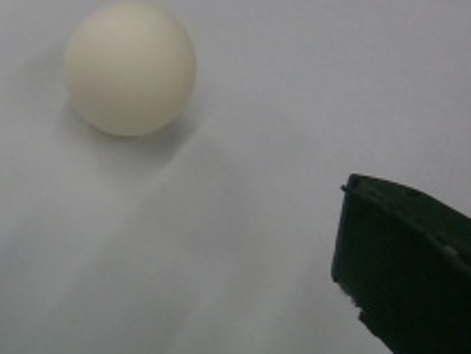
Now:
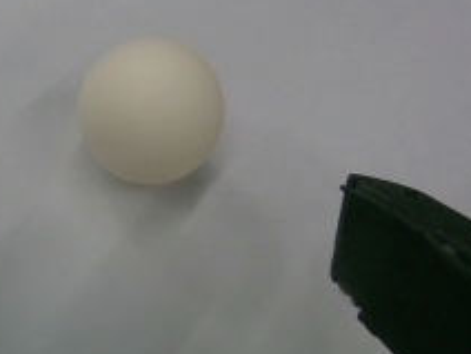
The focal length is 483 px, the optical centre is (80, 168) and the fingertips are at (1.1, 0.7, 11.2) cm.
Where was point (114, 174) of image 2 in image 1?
[99, 129]
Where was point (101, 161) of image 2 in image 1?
[87, 117]
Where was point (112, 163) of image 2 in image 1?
[97, 118]
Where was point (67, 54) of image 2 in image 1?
[55, 26]
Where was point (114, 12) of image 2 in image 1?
out of view
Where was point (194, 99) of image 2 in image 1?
[169, 54]
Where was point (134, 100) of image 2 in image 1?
[115, 56]
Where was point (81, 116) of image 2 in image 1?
[67, 77]
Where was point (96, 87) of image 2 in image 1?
[80, 47]
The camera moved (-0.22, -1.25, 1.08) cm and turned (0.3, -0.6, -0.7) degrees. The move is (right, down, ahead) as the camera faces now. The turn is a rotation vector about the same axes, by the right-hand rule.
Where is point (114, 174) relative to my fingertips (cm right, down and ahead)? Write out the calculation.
Match in image 1: (99, 129)
Lens distortion: small
Without the rotation = (99, 129) rotated by (-0.3, 0.6, 0.7) degrees = (105, 132)
Disparity in y = 132 - 174 = -42 px
Pixels from centre = 132 - 168 = -36 px
Depth = (focal length · move down - pixels from centre · move ahead) / disparity = (483 · (-1.25) - (-36) · 1.08) / (-42) = (-603.75 - (-38.88)) / (-42) = -564.87 / (-42) = 13.4 cm
Right of the camera = (x - centre x) · depth / focal length = (114 - 80) · 13.4 / 483 = 0.9 cm
Down from the camera = (y - centre y) · depth / focal length = (174 - 168) · 13.4 / 483 = 0.2 cm
From the fingertips = (right, down, depth) - fingertips = (0.9, 0.2, 13.4) - (1.1, 0.7, 11.2) = (-0.2, -0.5, 2.2) cm
If I closed now, would that point be between the fingertips? no
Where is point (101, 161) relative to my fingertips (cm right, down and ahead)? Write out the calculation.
Match in image 1: (87, 117)
Lens distortion: small
Without the rotation = (87, 117) rotated by (-0.3, 0.6, 0.7) degrees = (93, 120)
Disparity in y = 120 - 161 = -41 px
Pixels from centre = 120 - 168 = -48 px
Depth = (focal length · move down - pixels from centre · move ahead) / disparity = (483 · (-1.25) - (-48) · 1.08) / (-41) = (-603.75 - (-51.84)) / (-41) = -551.91 / (-41) = 13.5 cm
Right of the camera = (x - centre x) · depth / focal length = (101 - 80) · 13.5 / 483 = 0.6 cm
Down from the camera = (y - centre y) · depth / focal length = (161 - 168) · 13.5 / 483 = -0.2 cm
From the fingertips = (right, down, depth) - fingertips = (0.6, -0.2, 13.5) - (1.1, 0.7, 11.2) = (-0.5, -0.9, 2.3) cm
If I closed now, would that point be between the fingertips? no
